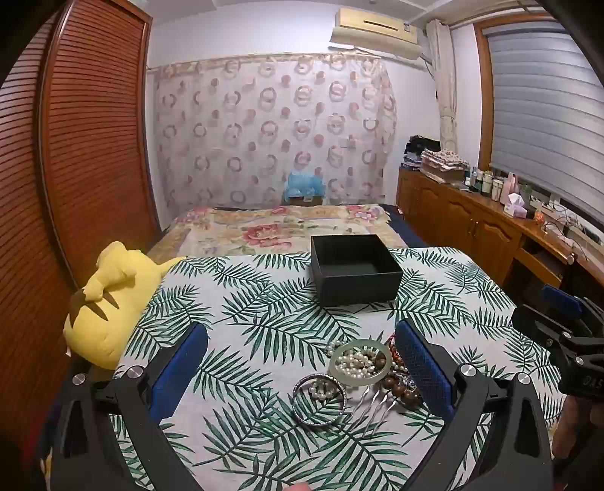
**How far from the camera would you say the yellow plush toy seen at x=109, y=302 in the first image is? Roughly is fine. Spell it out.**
Forty-six centimetres

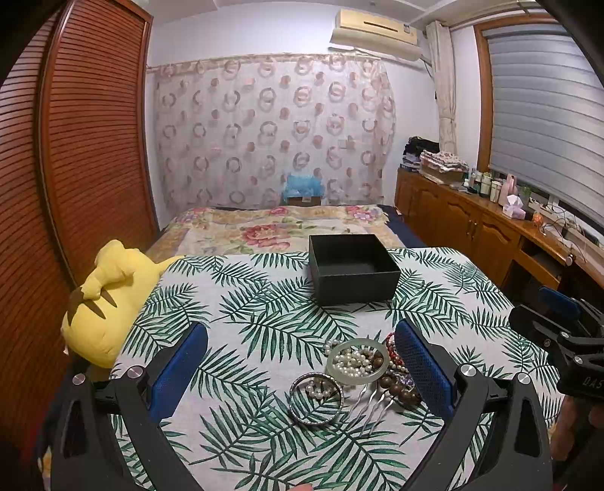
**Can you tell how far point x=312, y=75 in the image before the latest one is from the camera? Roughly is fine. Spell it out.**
One hundred sixty-four centimetres

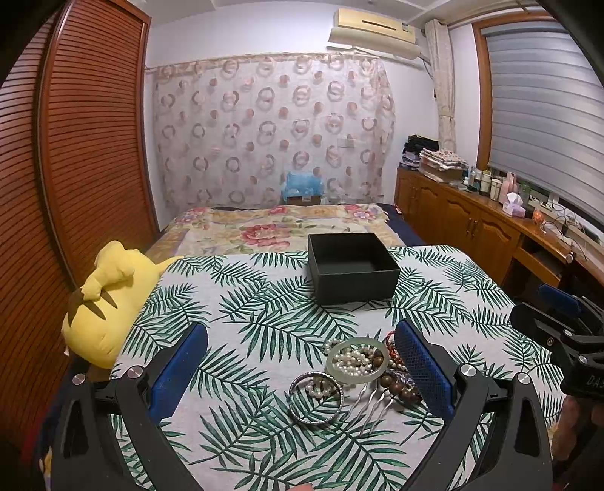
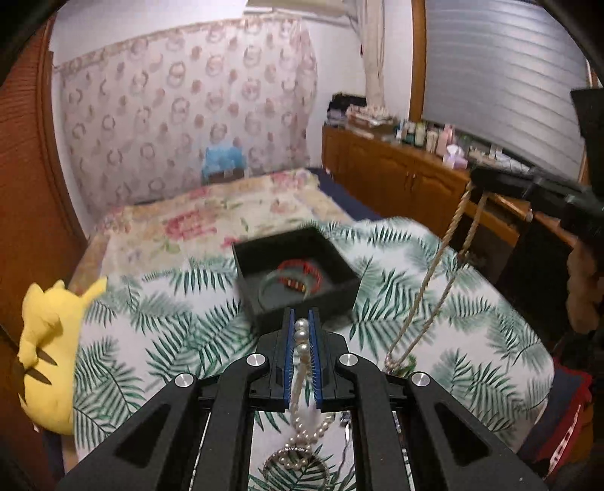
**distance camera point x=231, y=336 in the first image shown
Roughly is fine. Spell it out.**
Thirty centimetres

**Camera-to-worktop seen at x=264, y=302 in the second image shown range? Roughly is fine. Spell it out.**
Thirty-six centimetres

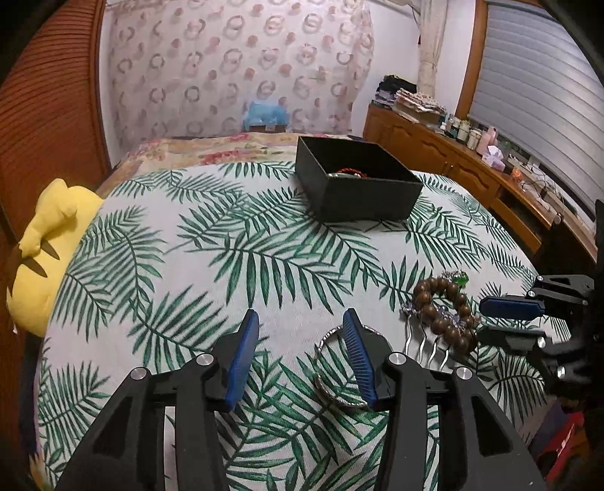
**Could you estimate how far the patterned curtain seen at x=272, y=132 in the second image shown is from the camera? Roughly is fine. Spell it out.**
One hundred eighty-nine centimetres

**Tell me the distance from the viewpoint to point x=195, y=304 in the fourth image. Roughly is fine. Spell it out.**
Thirty centimetres

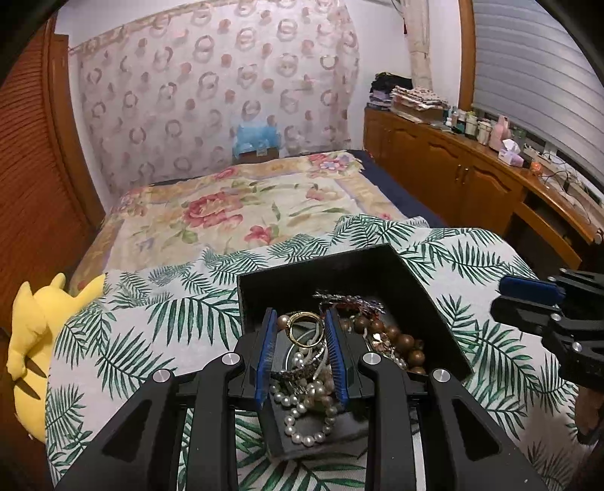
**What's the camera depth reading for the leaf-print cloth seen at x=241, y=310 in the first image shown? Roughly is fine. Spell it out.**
Thirty-four centimetres

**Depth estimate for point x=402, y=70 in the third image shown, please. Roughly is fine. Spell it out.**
One hundred sixty centimetres

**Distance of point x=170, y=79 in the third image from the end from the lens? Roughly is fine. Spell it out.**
One hundred twenty-one centimetres

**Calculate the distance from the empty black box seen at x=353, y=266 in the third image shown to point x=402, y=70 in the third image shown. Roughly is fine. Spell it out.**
Two hundred forty centimetres

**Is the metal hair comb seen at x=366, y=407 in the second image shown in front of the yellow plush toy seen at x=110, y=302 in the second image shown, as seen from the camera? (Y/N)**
Y

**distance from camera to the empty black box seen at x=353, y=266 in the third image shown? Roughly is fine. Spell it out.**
Forty-four centimetres

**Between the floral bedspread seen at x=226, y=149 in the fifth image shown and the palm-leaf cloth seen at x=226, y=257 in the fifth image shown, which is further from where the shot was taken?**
The floral bedspread

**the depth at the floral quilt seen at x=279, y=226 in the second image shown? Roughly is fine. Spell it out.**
One hundred thirty-three centimetres

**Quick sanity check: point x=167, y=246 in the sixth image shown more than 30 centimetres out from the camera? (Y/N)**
Y

